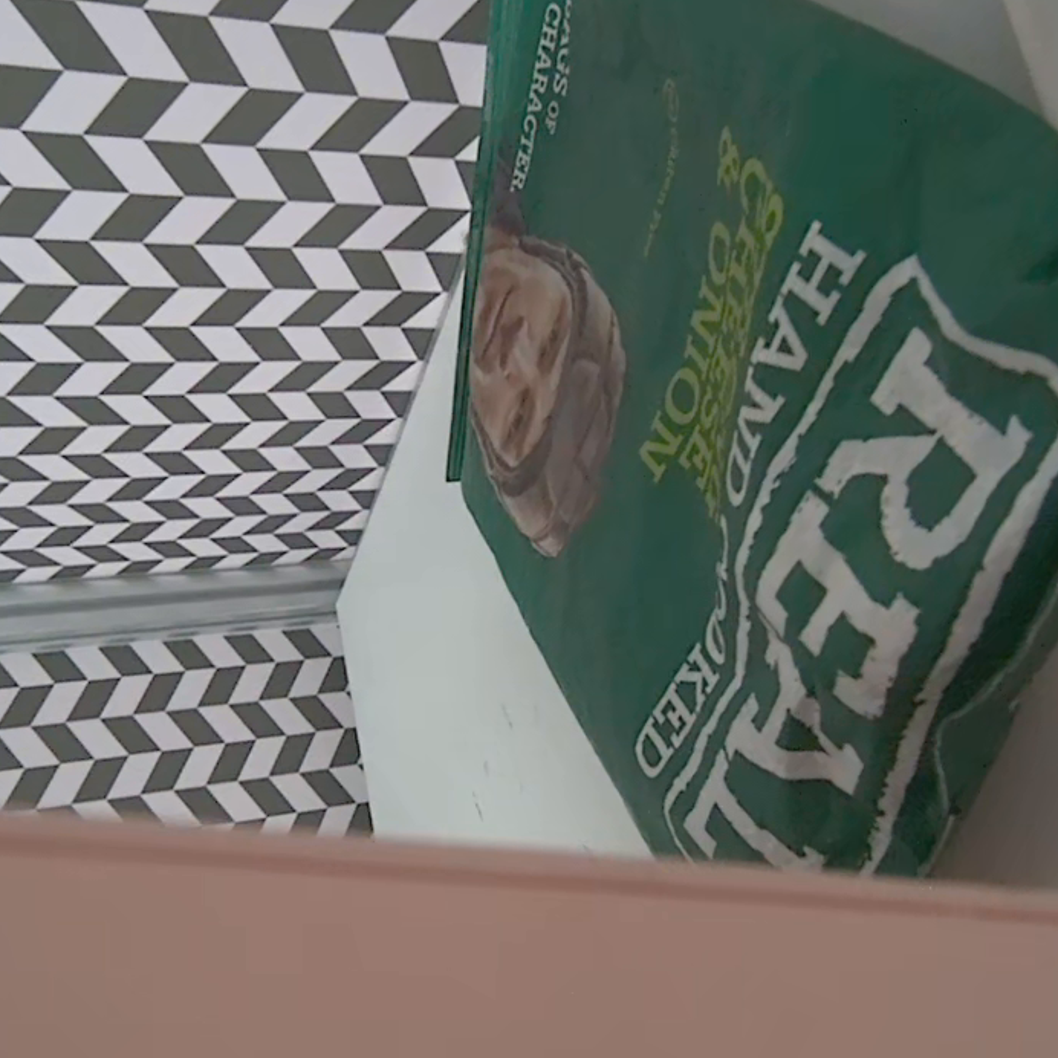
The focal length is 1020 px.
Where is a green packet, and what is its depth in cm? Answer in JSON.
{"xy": [832, 327], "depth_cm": 18.4}
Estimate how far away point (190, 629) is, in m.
0.672
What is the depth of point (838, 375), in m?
0.184
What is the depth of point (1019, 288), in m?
0.149
